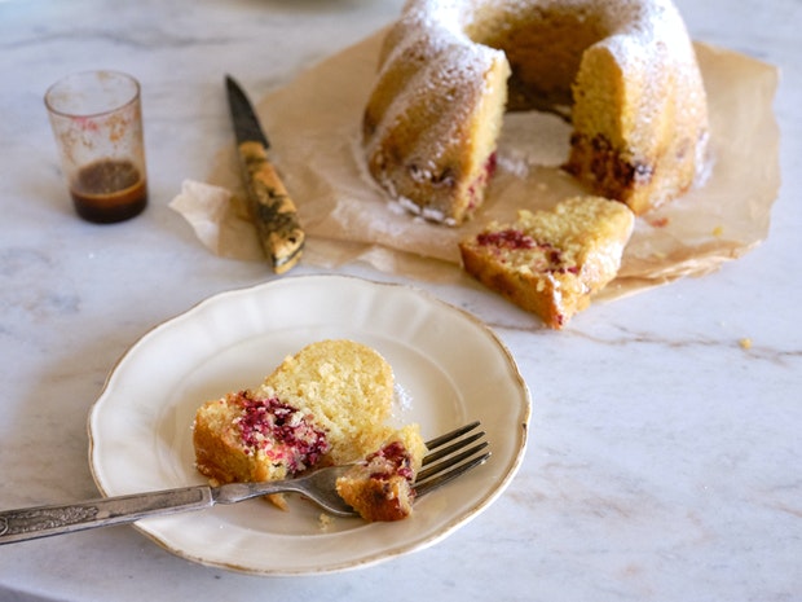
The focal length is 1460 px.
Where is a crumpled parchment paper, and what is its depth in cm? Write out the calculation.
Pixel: (518, 181)
Edge pixels: (186, 181), (776, 176)
Size in the image = sqrt((776 - 186)**2 + (181 - 176)**2) = 590 px
Real size ~ 35.9 cm
Distance = focal length * real size / size in the image = 1460 * 35.9 / 590 = 88.8 cm
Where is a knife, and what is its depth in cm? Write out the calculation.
Pixel: (264, 187)
Edge pixels: (228, 75), (290, 267)
Size in the image = sqrt((290 - 228)**2 + (267 - 75)**2) = 202 px
Real size ~ 11.7 cm
Distance = focal length * real size / size in the image = 1460 * 11.7 / 202 = 84.6 cm
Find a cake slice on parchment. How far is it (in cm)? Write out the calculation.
Pixel: (552, 255)
Edge pixels: (471, 275), (631, 232)
Size in the image = sqrt((631 - 471)**2 + (275 - 232)**2) = 166 px
Real size ~ 9.1 cm
Distance = focal length * real size / size in the image = 1460 * 9.1 / 166 = 80.0 cm
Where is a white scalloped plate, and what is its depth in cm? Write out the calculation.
Pixel: (252, 350)
Edge pixels: (93, 439), (528, 392)
Size in the image = sqrt((528 - 93)**2 + (439 - 392)**2) = 438 px
Real size ~ 21.3 cm
Distance = focal length * real size / size in the image = 1460 * 21.3 / 438 = 71.0 cm
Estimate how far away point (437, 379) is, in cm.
73.0
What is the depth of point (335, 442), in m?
0.680
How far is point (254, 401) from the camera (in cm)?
68.4
